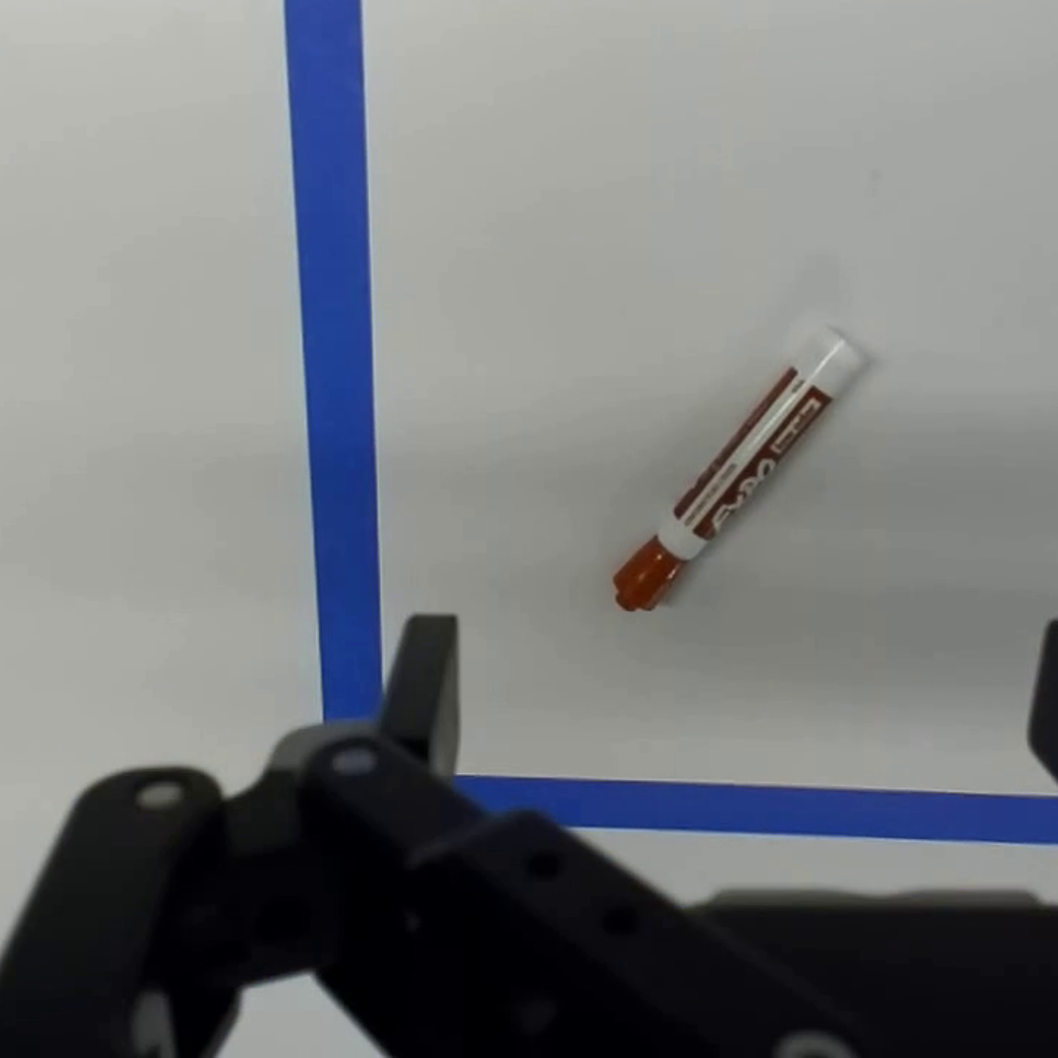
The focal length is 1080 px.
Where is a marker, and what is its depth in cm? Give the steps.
Pixel: (756, 450)
Opposite edges: (618, 605), (848, 339)
Size in pixels = sqrt((848 - 618)**2 + (605 - 339)**2) = 352 px
Physical size ~ 12.0 cm
Depth = focal length * physical size / size in pixels = 1080 * 12.0 / 352 = 36.8 cm
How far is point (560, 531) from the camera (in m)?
0.392
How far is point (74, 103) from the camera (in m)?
0.341
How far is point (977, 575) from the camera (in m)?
0.396
